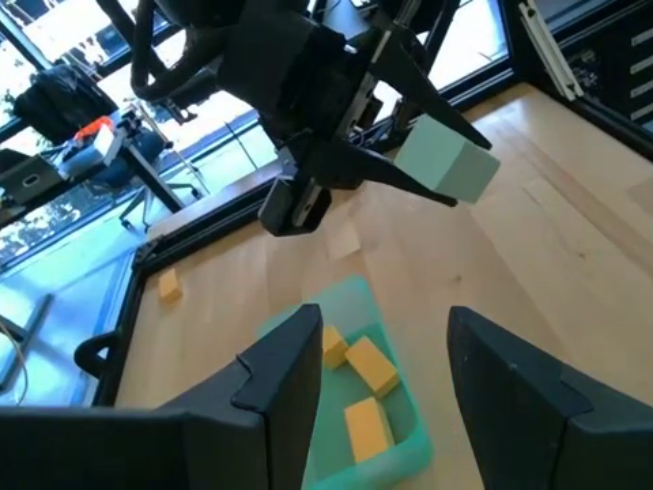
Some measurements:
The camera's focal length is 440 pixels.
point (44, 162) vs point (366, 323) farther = Point (44, 162)
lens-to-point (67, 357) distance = 2247 mm
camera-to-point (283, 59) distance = 217 mm
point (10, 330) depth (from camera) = 2630 mm
